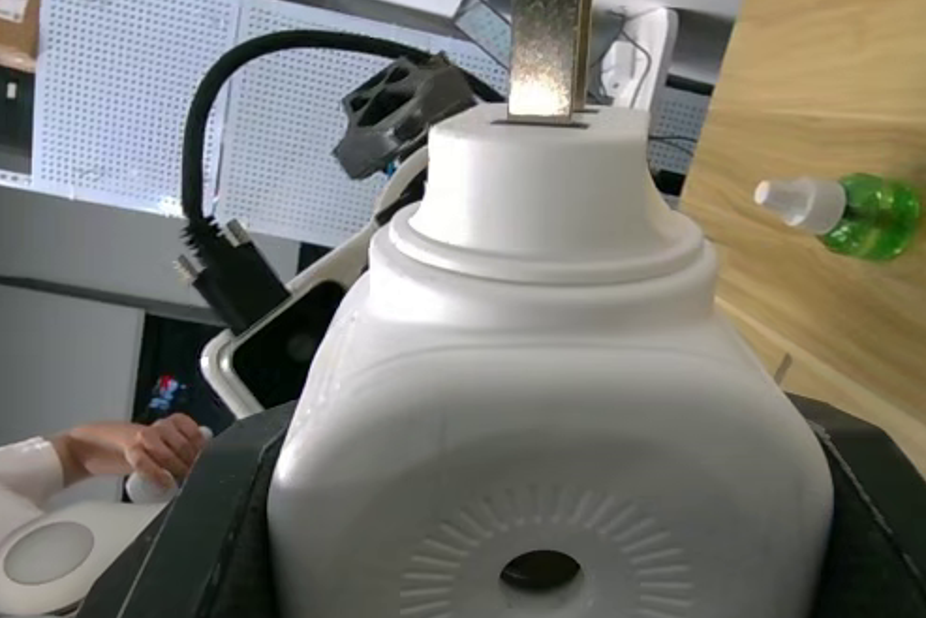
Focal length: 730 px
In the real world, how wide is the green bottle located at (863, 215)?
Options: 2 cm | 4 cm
4 cm
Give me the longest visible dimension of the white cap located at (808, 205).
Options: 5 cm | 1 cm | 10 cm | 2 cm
5 cm
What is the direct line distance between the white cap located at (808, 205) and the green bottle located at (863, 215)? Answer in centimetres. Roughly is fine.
3 cm
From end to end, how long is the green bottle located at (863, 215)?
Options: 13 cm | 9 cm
9 cm
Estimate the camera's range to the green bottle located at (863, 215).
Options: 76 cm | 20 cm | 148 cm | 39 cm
39 cm
